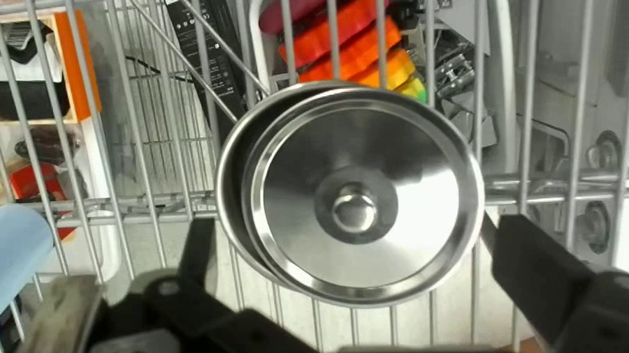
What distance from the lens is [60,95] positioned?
60.1 cm

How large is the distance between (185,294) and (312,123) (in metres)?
0.124

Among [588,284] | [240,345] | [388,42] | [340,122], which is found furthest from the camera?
[388,42]

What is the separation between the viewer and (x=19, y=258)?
0.243 m

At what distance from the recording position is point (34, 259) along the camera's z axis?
0.258 metres

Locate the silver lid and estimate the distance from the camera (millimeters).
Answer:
(377, 154), 223 millimeters

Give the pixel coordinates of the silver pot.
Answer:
(230, 182)

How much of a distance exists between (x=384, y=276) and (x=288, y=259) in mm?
43

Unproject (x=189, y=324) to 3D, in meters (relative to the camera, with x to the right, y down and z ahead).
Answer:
(-0.024, 0.029, 0.097)

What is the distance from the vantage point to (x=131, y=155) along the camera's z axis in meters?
0.888

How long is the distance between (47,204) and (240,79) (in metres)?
0.481

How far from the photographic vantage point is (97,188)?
0.696m

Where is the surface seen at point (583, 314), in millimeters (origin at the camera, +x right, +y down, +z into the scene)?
(52, 27, 104)

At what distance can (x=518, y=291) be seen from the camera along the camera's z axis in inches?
6.01

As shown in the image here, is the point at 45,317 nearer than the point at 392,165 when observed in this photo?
Yes

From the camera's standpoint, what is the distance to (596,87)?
578 mm

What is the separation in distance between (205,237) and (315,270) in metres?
0.105

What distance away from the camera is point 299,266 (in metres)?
0.230

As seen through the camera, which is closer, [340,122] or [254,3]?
[340,122]
